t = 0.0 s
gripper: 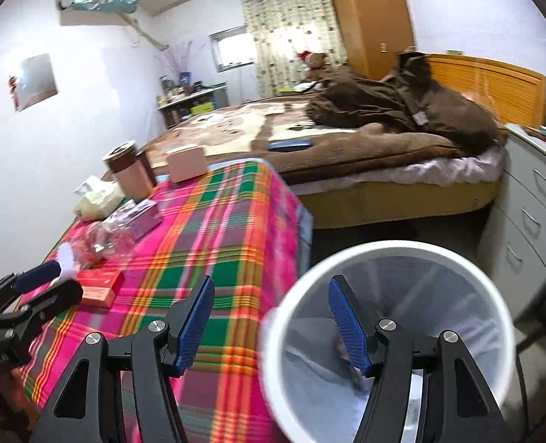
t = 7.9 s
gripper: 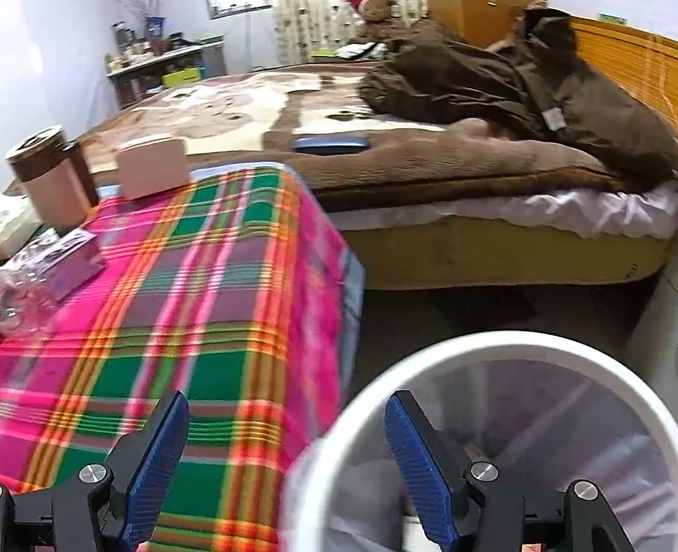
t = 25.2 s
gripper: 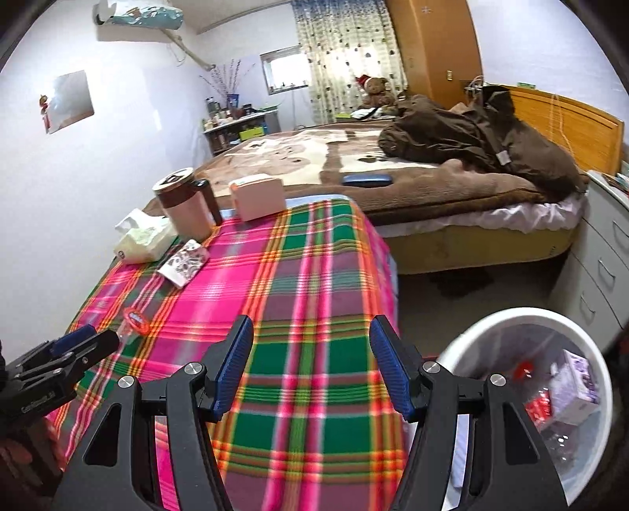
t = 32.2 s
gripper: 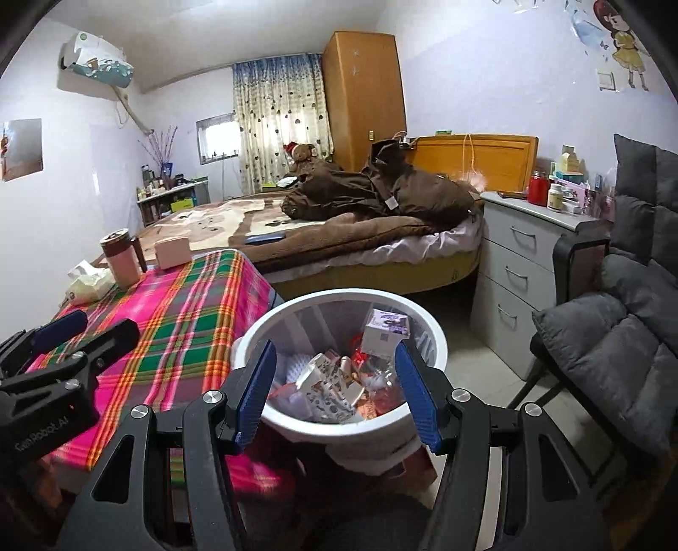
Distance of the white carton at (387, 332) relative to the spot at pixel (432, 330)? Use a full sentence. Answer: The spot at pixel (432, 330) and the white carton at (387, 332) are 5.5 cm apart.
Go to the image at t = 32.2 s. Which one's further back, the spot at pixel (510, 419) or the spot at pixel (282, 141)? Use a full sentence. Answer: Measured from the camera, the farther of the spot at pixel (510, 419) and the spot at pixel (282, 141) is the spot at pixel (282, 141).
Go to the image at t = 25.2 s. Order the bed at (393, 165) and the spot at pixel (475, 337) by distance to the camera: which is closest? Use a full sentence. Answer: Of the bed at (393, 165) and the spot at pixel (475, 337), the shallower in depth is the spot at pixel (475, 337).
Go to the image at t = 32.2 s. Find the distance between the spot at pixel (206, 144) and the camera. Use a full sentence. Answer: The depth at the spot at pixel (206, 144) is 232.0 cm.
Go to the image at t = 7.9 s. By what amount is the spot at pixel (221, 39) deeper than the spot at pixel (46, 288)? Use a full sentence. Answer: The additional distance from the camera to the spot at pixel (221, 39), beyond the spot at pixel (46, 288), is 188.5 cm.
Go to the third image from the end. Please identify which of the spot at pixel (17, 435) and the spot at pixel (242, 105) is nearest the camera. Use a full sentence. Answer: Between the spot at pixel (17, 435) and the spot at pixel (242, 105), the one more in the foreground is the spot at pixel (17, 435).
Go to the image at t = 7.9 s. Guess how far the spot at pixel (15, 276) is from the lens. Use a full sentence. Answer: The camera sees the spot at pixel (15, 276) at a depth of 23.2 cm.
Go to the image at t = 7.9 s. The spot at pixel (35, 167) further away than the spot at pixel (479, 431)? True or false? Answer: True.
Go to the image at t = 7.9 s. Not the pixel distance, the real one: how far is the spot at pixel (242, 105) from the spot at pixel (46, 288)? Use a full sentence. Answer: The real-world distance between the spot at pixel (242, 105) and the spot at pixel (46, 288) is approximately 95.0 cm.
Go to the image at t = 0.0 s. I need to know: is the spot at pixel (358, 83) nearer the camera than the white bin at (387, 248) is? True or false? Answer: False.
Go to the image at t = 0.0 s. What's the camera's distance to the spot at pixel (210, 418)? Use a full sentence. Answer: The picture puts the spot at pixel (210, 418) at a depth of 12.3 cm.
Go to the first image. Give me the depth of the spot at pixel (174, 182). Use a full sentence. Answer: The camera sees the spot at pixel (174, 182) at a depth of 47.3 cm.
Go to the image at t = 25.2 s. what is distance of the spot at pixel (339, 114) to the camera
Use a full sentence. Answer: Seen from the camera, the spot at pixel (339, 114) lies at a depth of 211.7 cm.
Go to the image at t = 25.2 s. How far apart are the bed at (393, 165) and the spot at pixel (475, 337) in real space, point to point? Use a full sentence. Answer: Measured in 3D, the distance from the bed at (393, 165) to the spot at pixel (475, 337) is 69.6 cm.
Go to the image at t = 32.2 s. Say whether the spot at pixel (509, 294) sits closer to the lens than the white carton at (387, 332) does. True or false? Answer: False.
